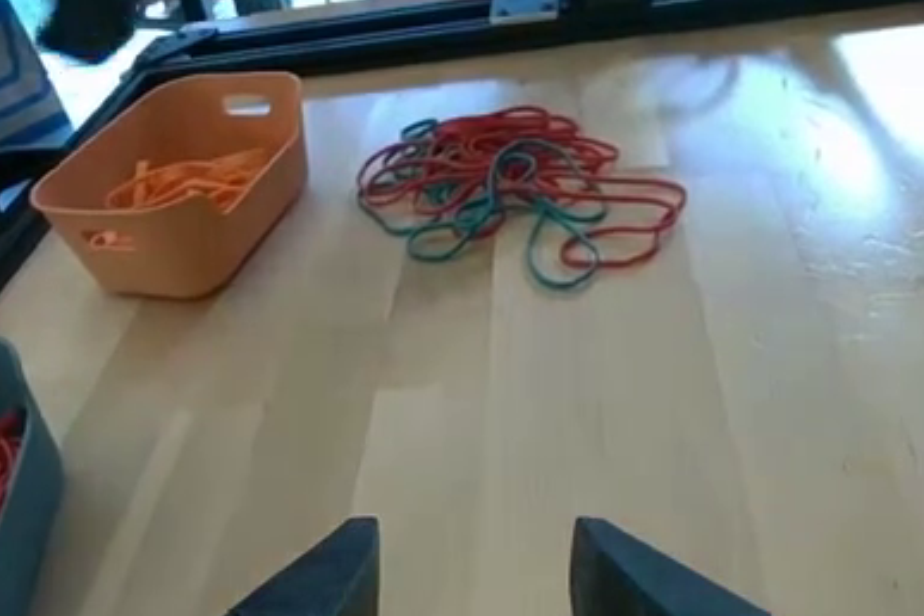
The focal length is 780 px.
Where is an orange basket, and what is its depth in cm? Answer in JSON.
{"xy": [161, 251], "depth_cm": 37.9}
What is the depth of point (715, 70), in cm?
49.4
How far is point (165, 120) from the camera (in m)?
0.476
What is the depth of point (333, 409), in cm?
33.0
